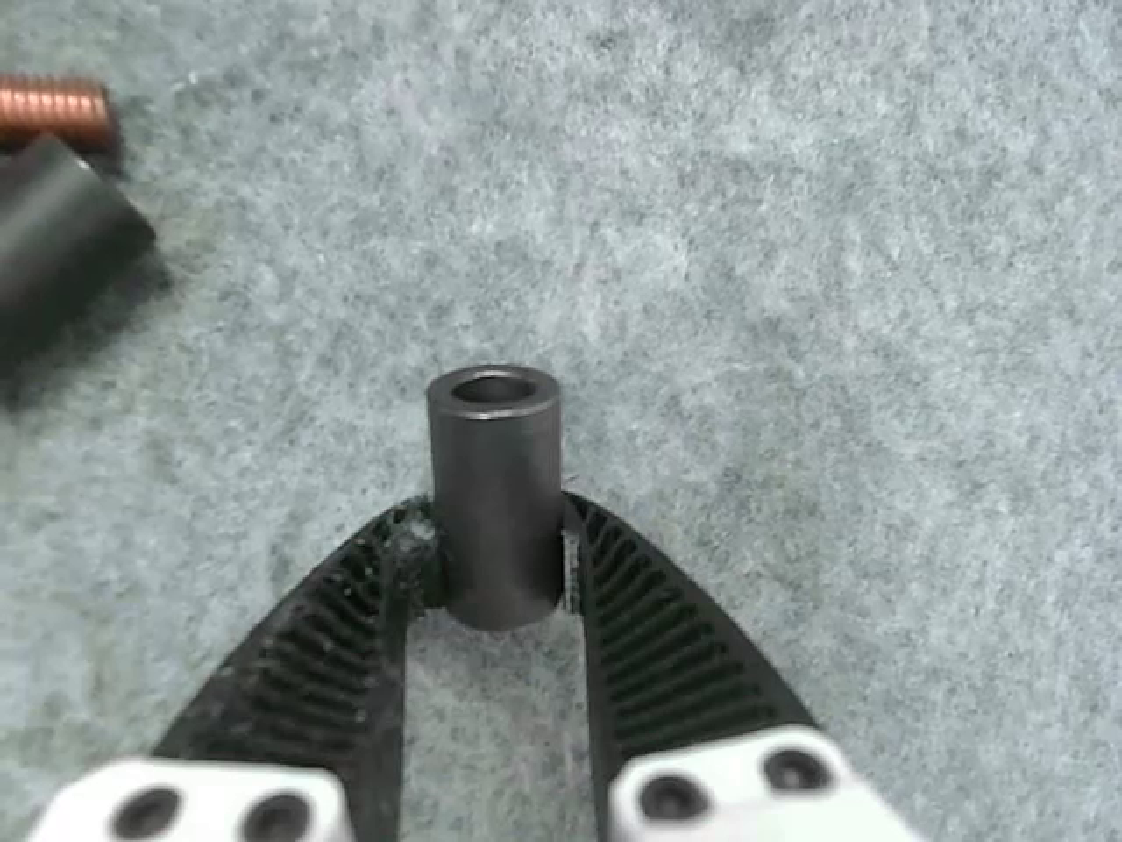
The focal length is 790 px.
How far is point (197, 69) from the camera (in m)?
0.118
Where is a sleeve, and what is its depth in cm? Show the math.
Position in the image: (497, 500)
Endpoints: (492, 365), (505, 629)
Size in pixels = sqrt((505 - 492)^2 + (629 - 365)^2) = 264 px
Real size: about 3.9 cm
Depth = focal length * real size / size in pixels = 790 * 3.9 / 264 = 11.7 cm
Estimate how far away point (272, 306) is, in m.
0.122
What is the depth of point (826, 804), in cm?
7.1
